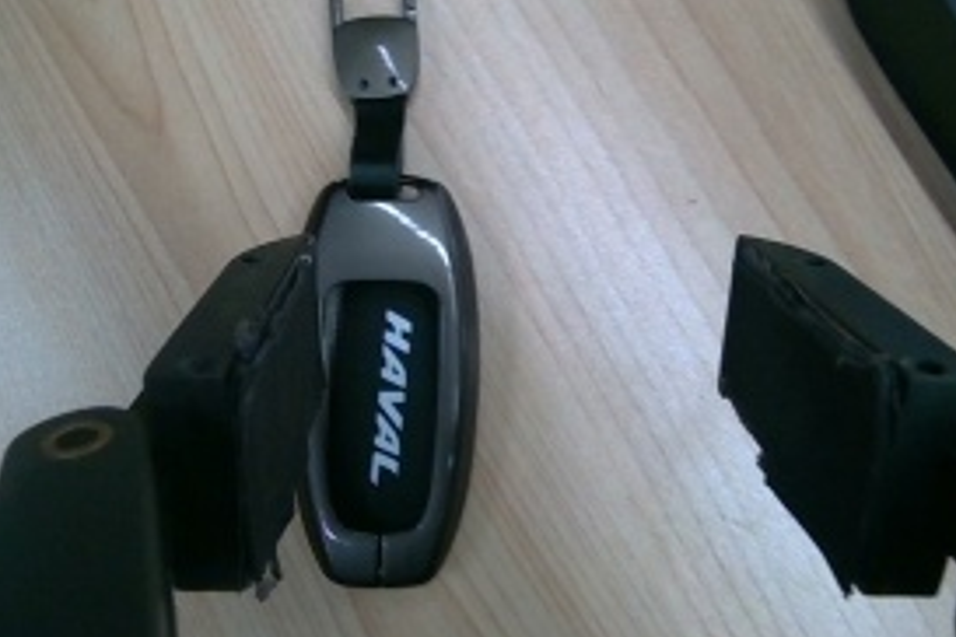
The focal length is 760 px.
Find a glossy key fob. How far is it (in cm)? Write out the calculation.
Position in the image: (383, 488)
Opposite edges: (386, 586), (396, 195)
Apparent span = sqrt((396 - 386)^2 + (586 - 195)^2) = 391 px
True span: about 8.4 cm
Distance from the camera = focal length * true span / apparent span = 760 * 8.4 / 391 = 16.3 cm
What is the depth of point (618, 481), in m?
0.18
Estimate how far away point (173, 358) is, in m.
0.07
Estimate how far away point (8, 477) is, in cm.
6.1
